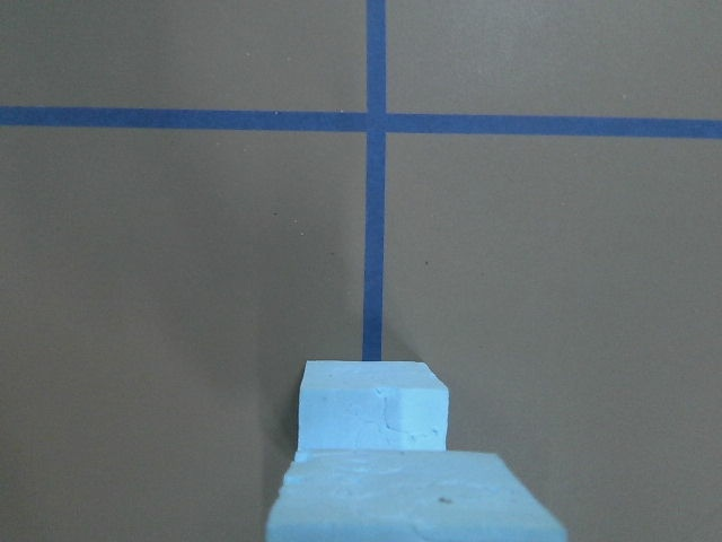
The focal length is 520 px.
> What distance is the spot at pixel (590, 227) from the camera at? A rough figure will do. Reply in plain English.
Estimated at 0.27 metres.
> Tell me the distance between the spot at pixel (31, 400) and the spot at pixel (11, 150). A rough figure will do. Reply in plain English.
Looks like 0.13 metres.
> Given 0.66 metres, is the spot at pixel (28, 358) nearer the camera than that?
yes
